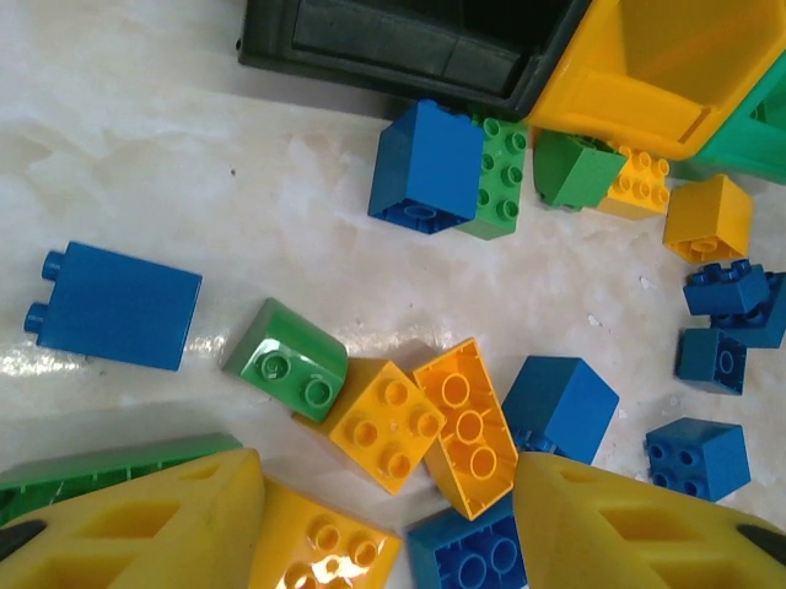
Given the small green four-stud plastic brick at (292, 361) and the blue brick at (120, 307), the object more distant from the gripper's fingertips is the blue brick.
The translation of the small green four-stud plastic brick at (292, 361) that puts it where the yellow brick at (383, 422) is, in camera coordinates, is 2.8 centimeters to the right, 2.0 centimeters down and 0.3 centimeters forward.
